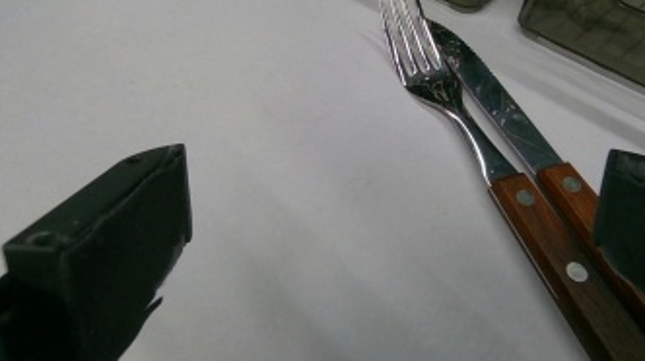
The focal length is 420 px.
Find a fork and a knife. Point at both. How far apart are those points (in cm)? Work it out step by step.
Fork: at (603, 327), depth ≈ 11.1 cm
Knife: at (570, 191), depth ≈ 13.9 cm
Difference across the image ≈ 3.3 cm
Depth difference = 13.9 - 11.1 = 2.8 cm
Total distance = √(difference across the image² + depth difference²) = √(3.3² + 2.8²) = 4.3 cm
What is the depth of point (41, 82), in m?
0.200
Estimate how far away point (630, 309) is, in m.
0.115
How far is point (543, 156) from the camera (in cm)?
15.4
